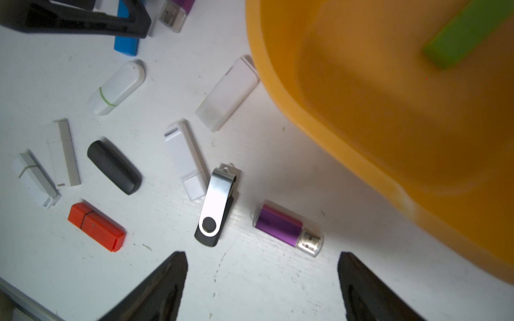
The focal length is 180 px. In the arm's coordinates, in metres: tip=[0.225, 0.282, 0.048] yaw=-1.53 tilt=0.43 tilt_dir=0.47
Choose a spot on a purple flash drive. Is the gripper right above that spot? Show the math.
Purple flash drive: pixel (273, 222)
Where the gripper would land: (266, 232)
Gap right in the image ≈ 0.004 m
Gap up in the image ≈ 0.007 m
Image right, in the arm's axes = (cos(yaw), sin(yaw)) = (cos(-1.53), sin(-1.53)) = (0.041, -0.999)
Image up, in the arm's axes = (-sin(yaw), cos(yaw)) = (0.999, 0.041)
Move = gap right * image right + gap up * image up = 0.004 * (0.041, -0.999) + 0.007 * (0.999, 0.041) = (0.007, -0.004) m
New position = tip + move = (0.225, 0.282) + (0.007, -0.004) = (0.232, 0.278) m
Distance to move = sqrt(0.007^2 + (-0.004)^2) = 0.008 m
Lined up (within 0.02 m)? 0.008 < 0.02, so yes
